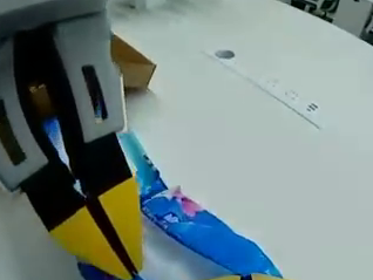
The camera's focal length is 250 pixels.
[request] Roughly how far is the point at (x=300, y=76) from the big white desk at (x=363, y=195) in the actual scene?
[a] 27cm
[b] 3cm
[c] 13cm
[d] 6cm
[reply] a
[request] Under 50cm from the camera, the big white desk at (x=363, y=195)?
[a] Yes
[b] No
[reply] a
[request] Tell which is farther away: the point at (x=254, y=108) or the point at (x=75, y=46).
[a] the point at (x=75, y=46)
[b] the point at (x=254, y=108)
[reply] b
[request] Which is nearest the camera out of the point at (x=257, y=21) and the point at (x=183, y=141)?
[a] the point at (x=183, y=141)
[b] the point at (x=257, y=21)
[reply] a
